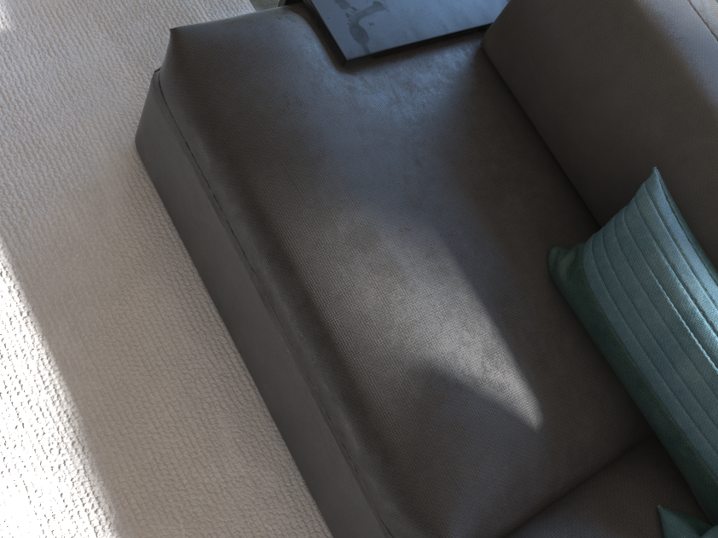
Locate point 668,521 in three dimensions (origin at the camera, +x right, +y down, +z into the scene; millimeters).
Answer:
(464, 379, 1131)

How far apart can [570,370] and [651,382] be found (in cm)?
12

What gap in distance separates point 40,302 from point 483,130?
86 cm

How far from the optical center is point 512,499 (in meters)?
1.12

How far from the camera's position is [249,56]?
127cm

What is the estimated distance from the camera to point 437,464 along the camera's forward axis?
110cm

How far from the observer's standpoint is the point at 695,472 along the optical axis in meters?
1.13

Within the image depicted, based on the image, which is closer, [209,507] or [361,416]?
[361,416]

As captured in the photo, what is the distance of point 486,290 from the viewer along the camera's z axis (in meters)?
1.22

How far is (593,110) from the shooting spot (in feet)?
4.14

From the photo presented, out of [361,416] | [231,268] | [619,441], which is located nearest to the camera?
[361,416]

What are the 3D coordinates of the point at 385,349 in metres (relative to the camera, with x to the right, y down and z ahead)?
(0.04, 0.12, 1.14)

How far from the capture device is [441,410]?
112 centimetres

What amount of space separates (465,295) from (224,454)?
53 centimetres

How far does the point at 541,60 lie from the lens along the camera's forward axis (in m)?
1.32

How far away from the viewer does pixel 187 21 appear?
5.68 feet

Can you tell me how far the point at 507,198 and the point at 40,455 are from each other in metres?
0.90

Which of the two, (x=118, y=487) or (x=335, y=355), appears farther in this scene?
(x=118, y=487)

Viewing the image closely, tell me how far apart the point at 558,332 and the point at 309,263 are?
1.38 ft

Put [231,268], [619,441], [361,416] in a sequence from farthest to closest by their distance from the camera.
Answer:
[231,268]
[619,441]
[361,416]

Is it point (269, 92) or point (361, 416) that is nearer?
point (361, 416)

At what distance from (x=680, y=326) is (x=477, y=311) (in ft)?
0.98

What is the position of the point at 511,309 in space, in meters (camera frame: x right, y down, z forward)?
(0.25, 0.06, 1.22)
